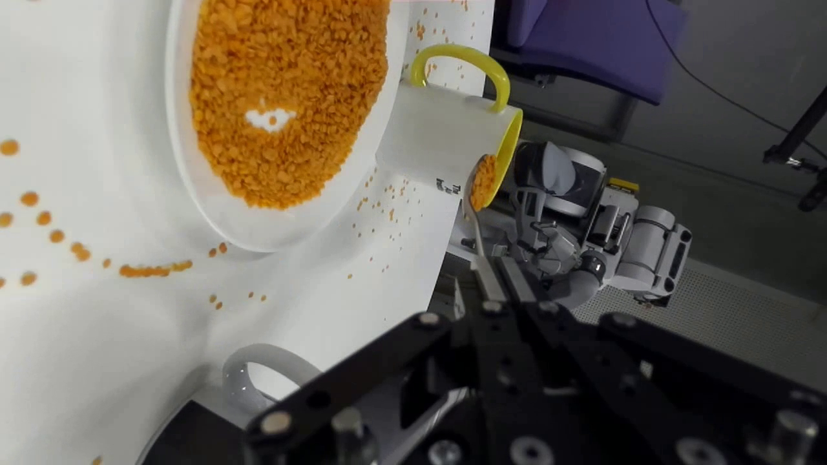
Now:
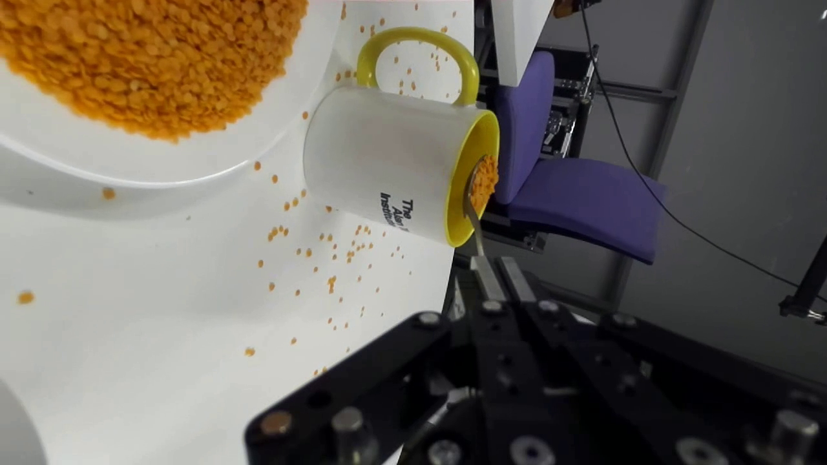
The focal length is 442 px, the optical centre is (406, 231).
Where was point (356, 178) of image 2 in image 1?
[418, 163]
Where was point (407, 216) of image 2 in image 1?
[455, 192]
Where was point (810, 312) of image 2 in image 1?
[790, 159]
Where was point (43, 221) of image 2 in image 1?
[265, 258]
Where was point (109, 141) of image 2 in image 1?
[294, 212]
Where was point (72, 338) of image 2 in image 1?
[278, 305]
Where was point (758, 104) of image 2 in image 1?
out of view
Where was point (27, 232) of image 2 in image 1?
[261, 267]
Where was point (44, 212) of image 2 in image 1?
[265, 254]
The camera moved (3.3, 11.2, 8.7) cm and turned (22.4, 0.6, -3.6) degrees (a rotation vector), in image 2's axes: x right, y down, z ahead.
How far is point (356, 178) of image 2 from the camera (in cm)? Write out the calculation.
Same point in image 1: (418, 163)
Lens distortion: small
Corrected for the turn = (418, 163) rotated by (-22.4, -0.6, 3.6) degrees = (412, 339)
Disparity in y = 339 - 178 = 161 px
Pixels from centre = 339 - 231 = 108 px
Depth = (focal length * move down - pixels from centre * move ahead) / disparity = (442 * 11.2 - 108 * 8.7) / 161 = (4950.4 - 939.6) / 161 = 4010.8 / 161 = 24.9 cm
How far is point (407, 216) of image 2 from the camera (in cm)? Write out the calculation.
Same point in image 1: (455, 192)
Lens distortion: small
Corrected for the turn = (455, 192) rotated by (-22.4, -0.6, 3.6) degrees = (449, 372)
Disparity in y = 372 - 216 = 156 px
Pixels from centre = 372 - 231 = 141 px
Depth = (focal length * move down - pixels from centre * move ahead) / disparity = (442 * 11.2 - 141 * 8.7) / 156 = (4950.4 - 1226.7) / 156 = 3723.7 / 156 = 23.9 cm
